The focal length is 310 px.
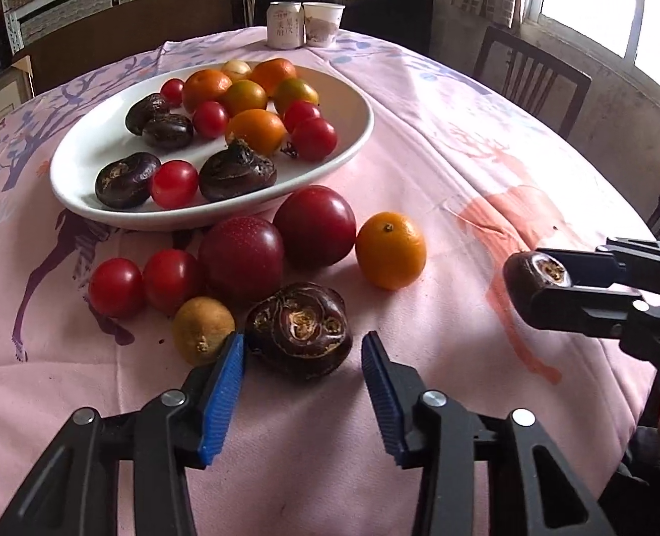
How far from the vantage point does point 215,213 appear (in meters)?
0.13

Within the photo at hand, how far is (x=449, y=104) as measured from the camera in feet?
1.04

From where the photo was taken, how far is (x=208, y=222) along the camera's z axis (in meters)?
0.14

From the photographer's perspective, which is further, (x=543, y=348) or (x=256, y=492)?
(x=543, y=348)

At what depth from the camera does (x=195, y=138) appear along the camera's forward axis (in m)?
0.21

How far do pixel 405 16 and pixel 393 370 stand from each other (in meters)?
1.63

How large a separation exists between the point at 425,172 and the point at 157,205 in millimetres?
189

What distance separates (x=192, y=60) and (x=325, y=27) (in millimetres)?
234

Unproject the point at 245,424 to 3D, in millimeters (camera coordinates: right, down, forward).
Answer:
(-33, 62, 109)

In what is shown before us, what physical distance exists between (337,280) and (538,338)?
11.6cm

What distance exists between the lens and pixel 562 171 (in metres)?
0.26

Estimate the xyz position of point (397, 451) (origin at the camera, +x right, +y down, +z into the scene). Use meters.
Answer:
(0.018, 0.045, 0.067)

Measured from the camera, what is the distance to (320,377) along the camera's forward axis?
0.12 meters

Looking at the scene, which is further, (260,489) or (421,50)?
(421,50)

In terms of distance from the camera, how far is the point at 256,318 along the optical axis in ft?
0.39

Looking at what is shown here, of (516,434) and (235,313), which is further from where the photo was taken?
(235,313)

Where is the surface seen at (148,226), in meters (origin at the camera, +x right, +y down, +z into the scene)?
(-0.090, -0.021, 0.135)

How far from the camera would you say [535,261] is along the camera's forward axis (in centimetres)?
11.6

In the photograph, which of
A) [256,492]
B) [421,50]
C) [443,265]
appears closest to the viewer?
[256,492]

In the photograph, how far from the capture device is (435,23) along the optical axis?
1204 mm

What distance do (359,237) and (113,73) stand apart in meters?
0.57

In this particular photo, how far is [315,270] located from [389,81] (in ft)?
1.04

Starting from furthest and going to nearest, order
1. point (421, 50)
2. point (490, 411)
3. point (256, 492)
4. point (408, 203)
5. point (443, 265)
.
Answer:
1. point (421, 50)
2. point (408, 203)
3. point (443, 265)
4. point (490, 411)
5. point (256, 492)
